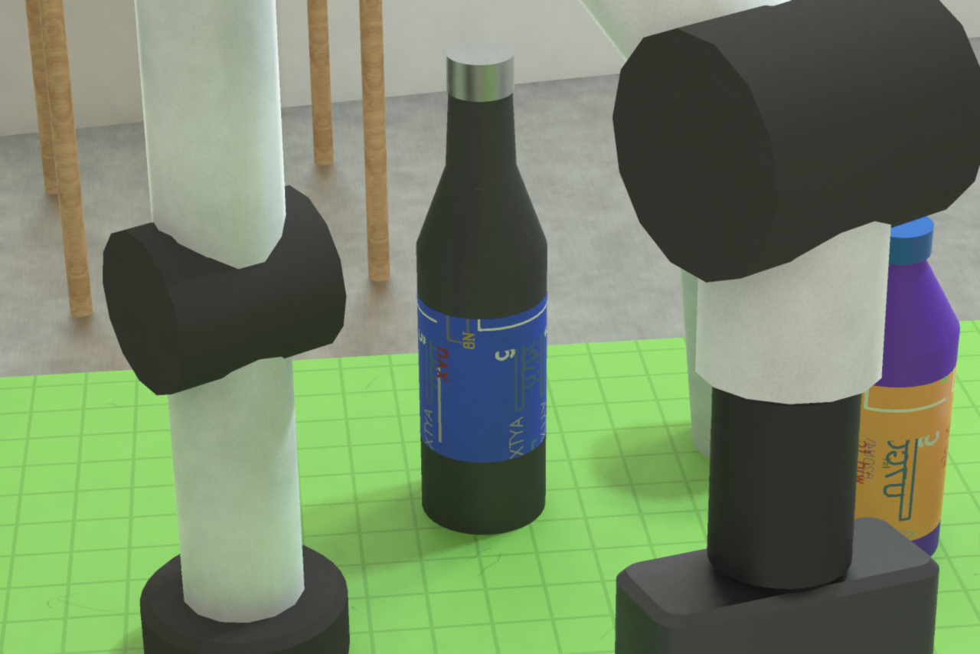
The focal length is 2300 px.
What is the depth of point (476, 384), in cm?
105.1
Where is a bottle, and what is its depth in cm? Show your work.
Pixel: (481, 312)
Opposite edges: (481, 40), (481, 534)
Size in the image = 534 - 40 = 494 px
Actual size ≈ 23.6 cm
Distance = focal length · actual size / size in the image = 2300 · 23.6 / 494 = 109.9 cm
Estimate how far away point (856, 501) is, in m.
1.046
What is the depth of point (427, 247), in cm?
103.6
